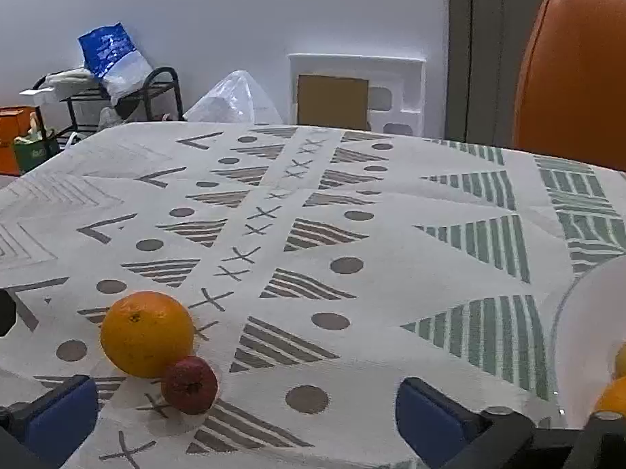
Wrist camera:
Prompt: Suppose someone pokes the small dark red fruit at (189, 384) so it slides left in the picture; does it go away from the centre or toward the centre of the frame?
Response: away from the centre

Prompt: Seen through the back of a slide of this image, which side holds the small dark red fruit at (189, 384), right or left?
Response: right

